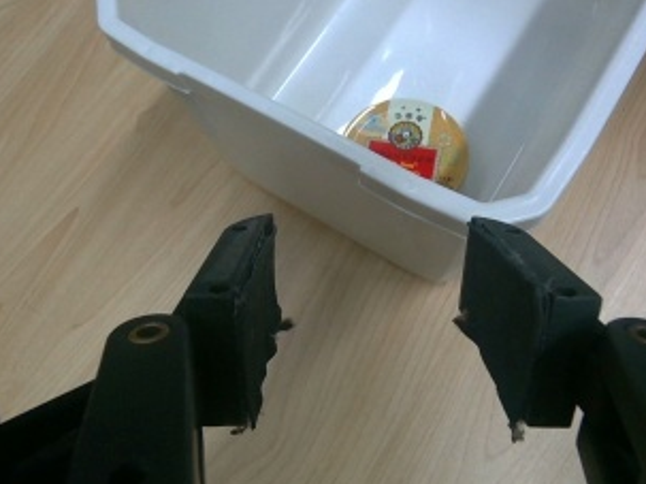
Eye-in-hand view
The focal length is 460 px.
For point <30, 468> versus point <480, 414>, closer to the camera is point <30, 468>.
